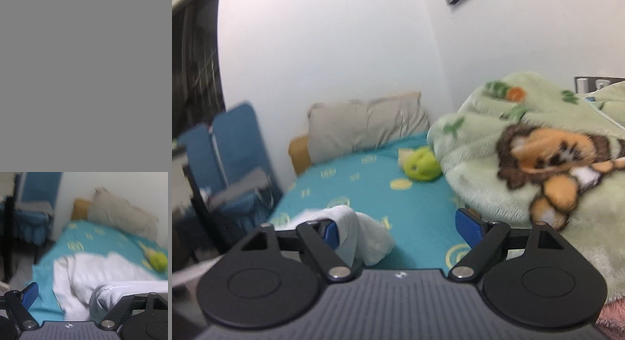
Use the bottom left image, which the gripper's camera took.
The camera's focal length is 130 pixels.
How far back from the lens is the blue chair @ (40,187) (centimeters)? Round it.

Approx. 112 centimeters.

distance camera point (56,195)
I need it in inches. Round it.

Approx. 46 inches.

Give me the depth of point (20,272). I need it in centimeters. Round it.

Approx. 92 centimeters.

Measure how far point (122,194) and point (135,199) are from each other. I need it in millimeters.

Approx. 149 millimeters.

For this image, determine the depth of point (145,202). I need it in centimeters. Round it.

Approx. 118 centimeters.

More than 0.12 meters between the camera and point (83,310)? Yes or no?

Yes.

